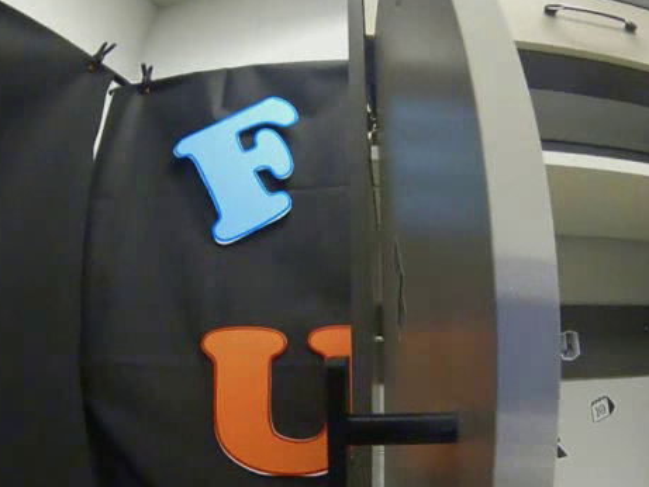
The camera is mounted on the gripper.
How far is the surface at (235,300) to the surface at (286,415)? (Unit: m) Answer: 0.224
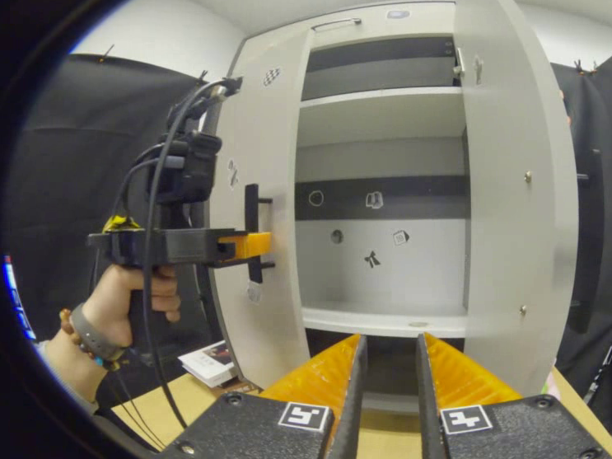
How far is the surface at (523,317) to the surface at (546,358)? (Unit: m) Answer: 0.039
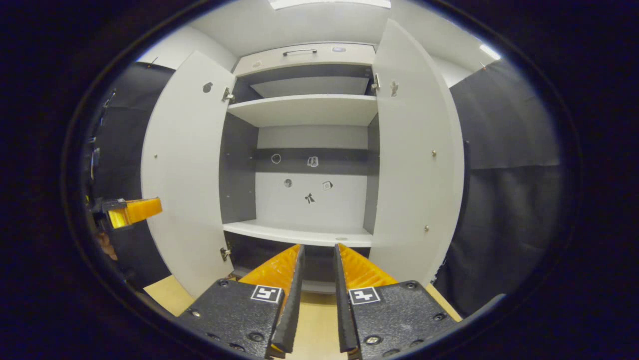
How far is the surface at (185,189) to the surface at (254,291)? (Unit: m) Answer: 0.428
